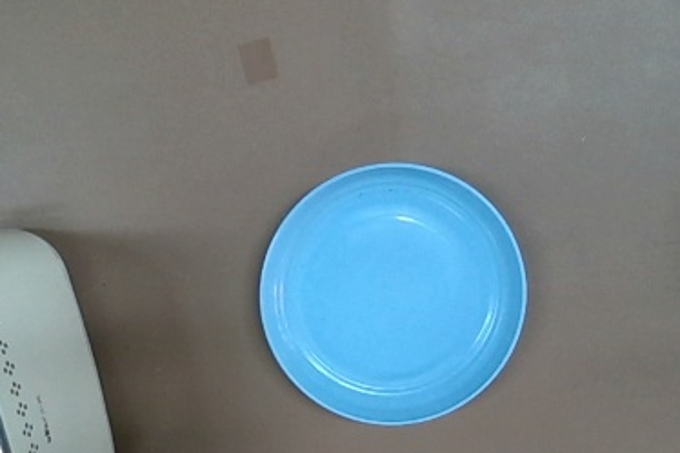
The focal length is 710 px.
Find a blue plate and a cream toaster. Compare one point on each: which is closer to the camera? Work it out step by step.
Blue plate: pixel (397, 290), depth: about 54.2 cm
Cream toaster: pixel (33, 399), depth: about 44.0 cm
Compare the depths: 44.0 < 54.2
Answer: cream toaster
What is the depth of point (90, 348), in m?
0.552
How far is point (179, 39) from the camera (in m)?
0.522
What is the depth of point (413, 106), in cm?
52.4
